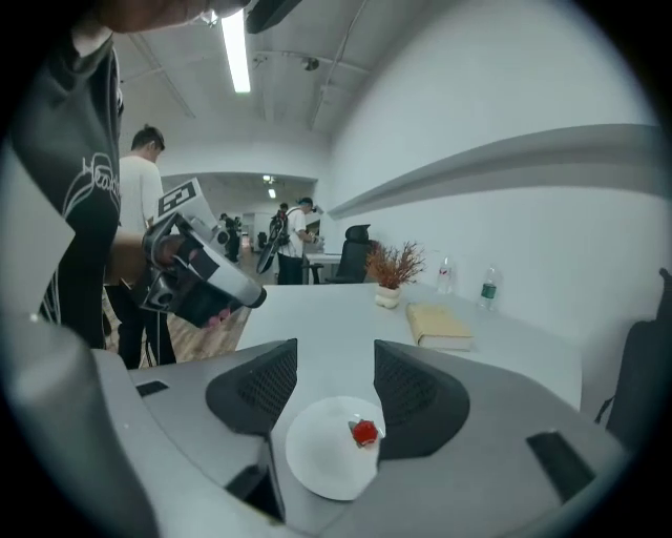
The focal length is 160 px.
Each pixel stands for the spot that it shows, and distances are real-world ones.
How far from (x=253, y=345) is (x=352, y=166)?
205.0 cm

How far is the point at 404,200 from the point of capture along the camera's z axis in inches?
45.86

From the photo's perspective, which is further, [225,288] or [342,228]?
[342,228]

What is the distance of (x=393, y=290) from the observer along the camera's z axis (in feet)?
1.961

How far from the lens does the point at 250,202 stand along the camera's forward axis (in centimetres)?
421.1

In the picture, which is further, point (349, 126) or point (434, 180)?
point (349, 126)

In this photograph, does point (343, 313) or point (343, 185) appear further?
point (343, 185)

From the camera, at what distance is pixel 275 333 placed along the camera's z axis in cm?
40.1

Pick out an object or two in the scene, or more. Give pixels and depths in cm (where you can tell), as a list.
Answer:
- tan book (441, 324): 39.3 cm
- small white plate (320, 472)
- red strawberry (363, 431)

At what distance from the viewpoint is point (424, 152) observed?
0.765 meters

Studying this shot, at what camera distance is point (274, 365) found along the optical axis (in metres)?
0.083

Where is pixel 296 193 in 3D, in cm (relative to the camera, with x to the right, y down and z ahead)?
(-122.7, -221.7, 455.3)

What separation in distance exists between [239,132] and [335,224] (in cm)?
248.5

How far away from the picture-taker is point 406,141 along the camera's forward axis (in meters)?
0.887

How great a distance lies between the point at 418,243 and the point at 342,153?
1850 mm

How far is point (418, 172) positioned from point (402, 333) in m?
0.981

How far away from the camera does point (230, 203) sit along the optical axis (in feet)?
13.238

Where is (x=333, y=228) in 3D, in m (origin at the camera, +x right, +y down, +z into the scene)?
(-0.059, -0.694, 2.888)
